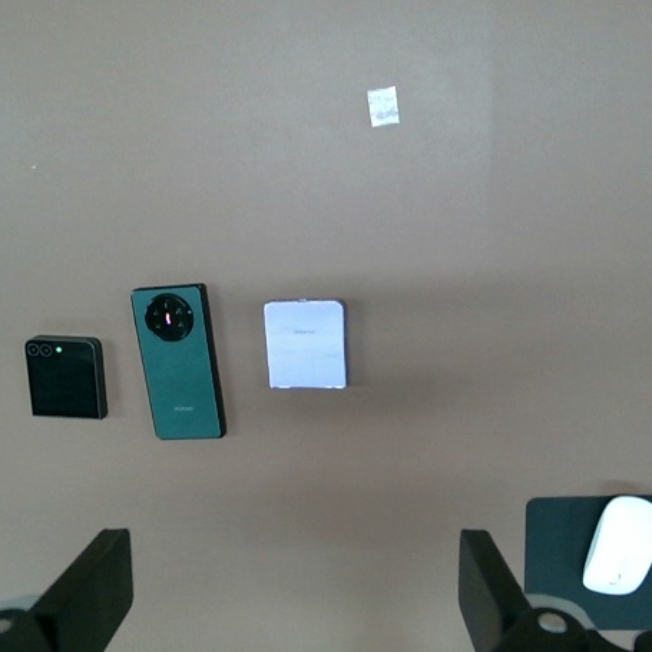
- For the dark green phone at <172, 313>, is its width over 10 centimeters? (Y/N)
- N
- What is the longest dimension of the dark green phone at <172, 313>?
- approx. 15.5 centimeters
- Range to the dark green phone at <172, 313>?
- approx. 52.5 centimeters
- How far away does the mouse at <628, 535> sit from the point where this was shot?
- approx. 54.9 centimeters
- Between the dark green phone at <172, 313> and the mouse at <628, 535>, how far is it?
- approx. 49.8 centimeters
